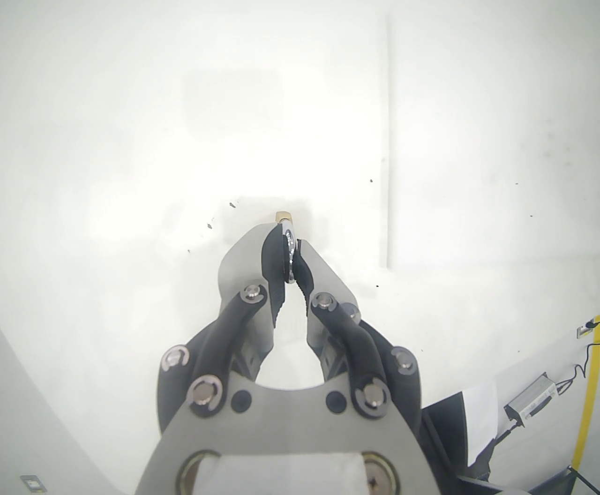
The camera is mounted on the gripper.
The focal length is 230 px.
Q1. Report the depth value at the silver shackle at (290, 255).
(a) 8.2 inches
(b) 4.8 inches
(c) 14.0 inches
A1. b

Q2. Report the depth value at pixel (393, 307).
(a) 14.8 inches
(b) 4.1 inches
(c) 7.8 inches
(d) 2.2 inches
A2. c

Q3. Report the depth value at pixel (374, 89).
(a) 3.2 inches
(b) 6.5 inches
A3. b

